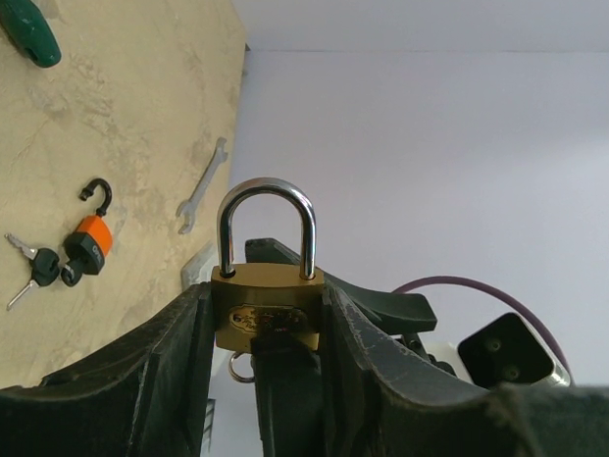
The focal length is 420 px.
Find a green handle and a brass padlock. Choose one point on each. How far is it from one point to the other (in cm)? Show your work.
Green handle: at (23, 21), depth ≈ 30.1 cm
Brass padlock: at (265, 294), depth ≈ 13.2 cm
Offset in the image plane ≈ 25.1 cm
Depth offset = 30.1 − 13.2 = 16.9 cm
Straight-line distance = √(offset in the image plane² + depth offset²) = √(25.1² + 16.9²) = 30.3 cm
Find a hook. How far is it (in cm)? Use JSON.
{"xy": [98, 181], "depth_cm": 42.7}
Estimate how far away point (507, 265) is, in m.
0.760
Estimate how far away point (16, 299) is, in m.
0.340
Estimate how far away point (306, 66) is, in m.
0.893
